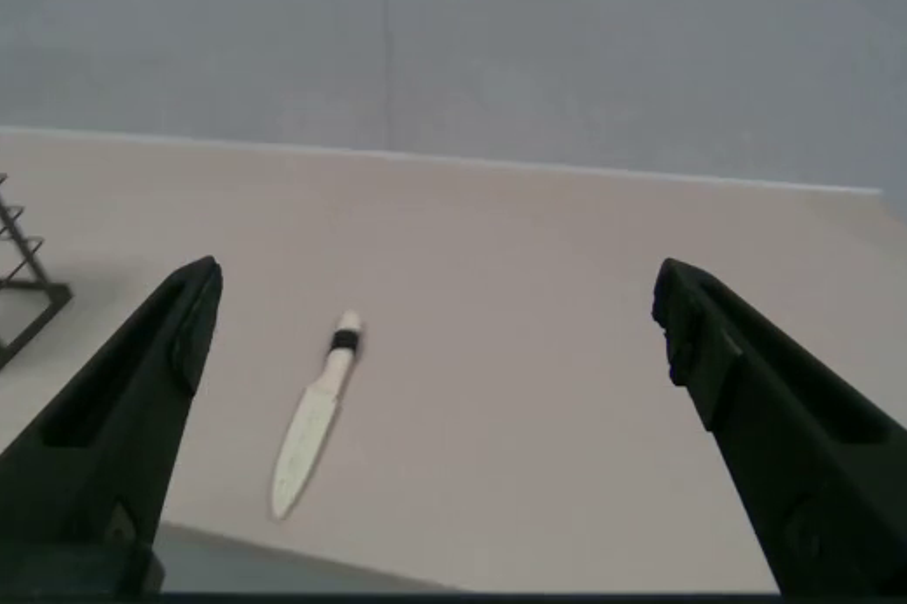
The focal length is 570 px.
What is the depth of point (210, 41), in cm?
79.0
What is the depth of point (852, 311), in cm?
51.8
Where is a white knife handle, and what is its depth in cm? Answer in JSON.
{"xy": [347, 332], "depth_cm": 48.6}
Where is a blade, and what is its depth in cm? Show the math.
Pixel: (313, 418)
Edges: (276, 517), (323, 389)
Span in pixels = √((323 − 276)² + (517 − 389)²) = 136 px
Actual span ≈ 10.1 cm
Depth = focal length × actual span / span in pixels = 570 × 10.1 / 136 = 42.3 cm
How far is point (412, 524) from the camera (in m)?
0.372
